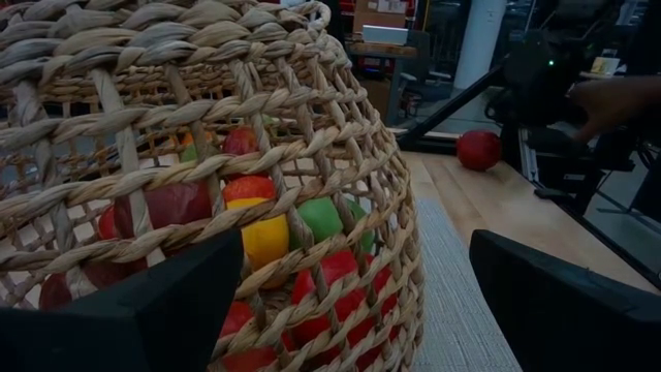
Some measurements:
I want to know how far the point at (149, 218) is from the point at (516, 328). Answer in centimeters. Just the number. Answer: 13.8
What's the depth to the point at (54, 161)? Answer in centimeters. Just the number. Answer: 13.5
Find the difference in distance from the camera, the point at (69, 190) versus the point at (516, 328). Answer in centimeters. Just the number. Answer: 4.7
